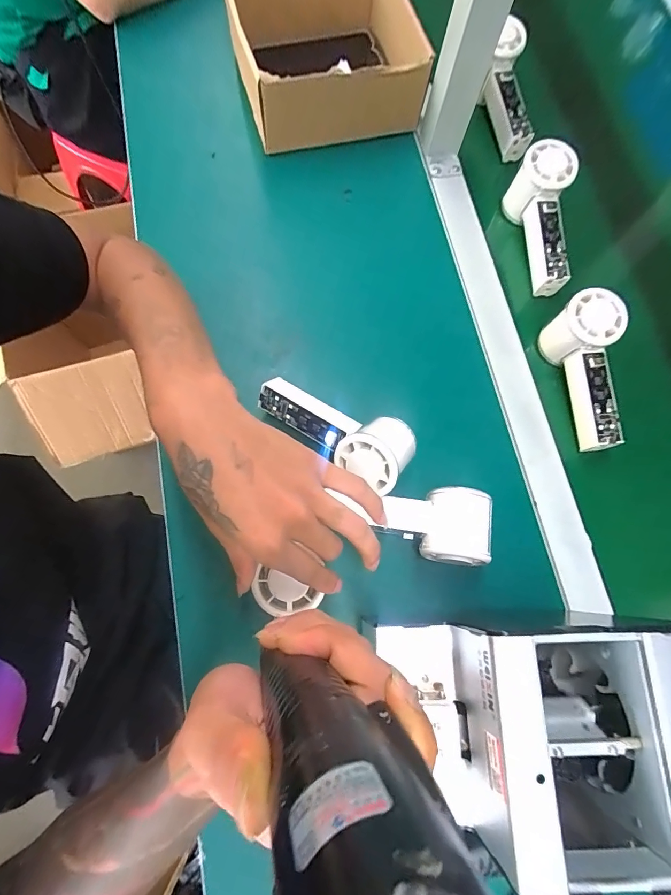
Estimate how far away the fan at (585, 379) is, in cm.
38.7
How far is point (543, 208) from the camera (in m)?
0.401
